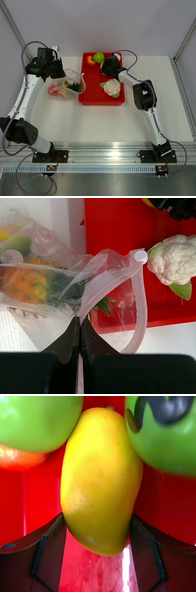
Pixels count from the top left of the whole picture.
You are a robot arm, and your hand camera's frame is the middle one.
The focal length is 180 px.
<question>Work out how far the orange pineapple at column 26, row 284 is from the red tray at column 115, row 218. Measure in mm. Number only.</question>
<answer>252</answer>
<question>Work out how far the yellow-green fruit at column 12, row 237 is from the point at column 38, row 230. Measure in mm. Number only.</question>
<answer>53</answer>
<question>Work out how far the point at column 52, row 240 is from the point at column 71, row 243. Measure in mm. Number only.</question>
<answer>41</answer>
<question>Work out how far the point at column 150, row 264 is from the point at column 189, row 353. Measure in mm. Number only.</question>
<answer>286</answer>
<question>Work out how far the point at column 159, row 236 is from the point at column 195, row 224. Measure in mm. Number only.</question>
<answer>86</answer>
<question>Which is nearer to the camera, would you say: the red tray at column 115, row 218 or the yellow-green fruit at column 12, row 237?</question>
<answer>yellow-green fruit</answer>
